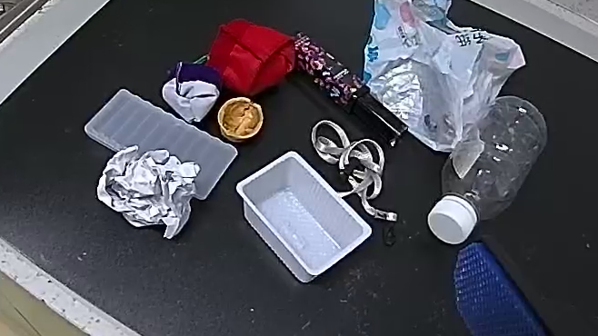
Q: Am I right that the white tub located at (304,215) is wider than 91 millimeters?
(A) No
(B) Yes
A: A
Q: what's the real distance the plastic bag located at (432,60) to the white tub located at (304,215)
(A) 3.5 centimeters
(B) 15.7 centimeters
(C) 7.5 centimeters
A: B
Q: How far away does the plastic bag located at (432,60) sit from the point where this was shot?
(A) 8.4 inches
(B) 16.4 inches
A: B
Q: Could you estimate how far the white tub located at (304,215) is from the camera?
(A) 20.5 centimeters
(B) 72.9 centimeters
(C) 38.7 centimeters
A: C
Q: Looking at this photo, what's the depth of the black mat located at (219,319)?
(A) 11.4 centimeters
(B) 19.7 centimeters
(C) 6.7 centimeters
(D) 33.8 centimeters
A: D
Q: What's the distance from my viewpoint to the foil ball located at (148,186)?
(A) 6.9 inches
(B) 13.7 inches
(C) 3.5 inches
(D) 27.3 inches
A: B
